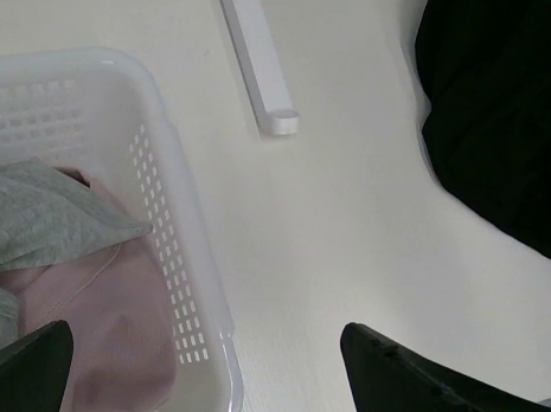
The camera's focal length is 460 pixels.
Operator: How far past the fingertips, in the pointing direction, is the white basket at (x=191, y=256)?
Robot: 11.0 cm
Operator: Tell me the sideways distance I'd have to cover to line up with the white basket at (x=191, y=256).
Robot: left: 1.4 cm
